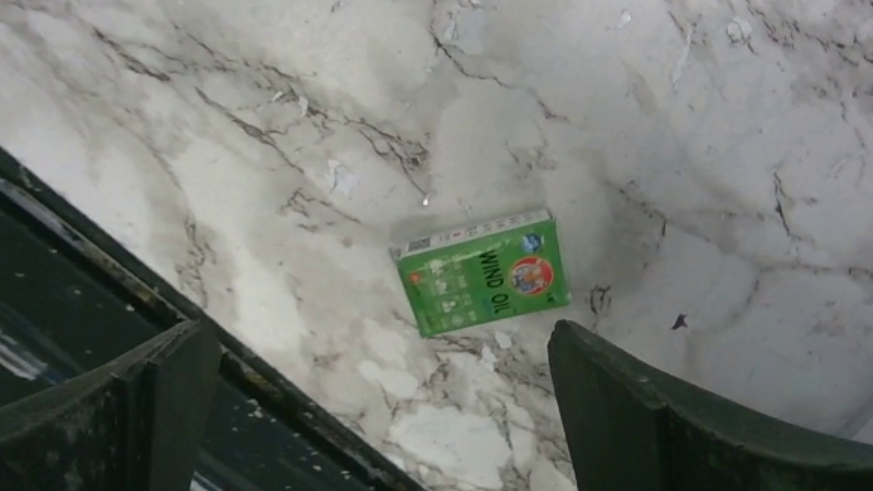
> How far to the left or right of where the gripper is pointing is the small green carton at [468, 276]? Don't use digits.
Right by one inch.
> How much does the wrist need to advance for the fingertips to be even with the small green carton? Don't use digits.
Two inches.
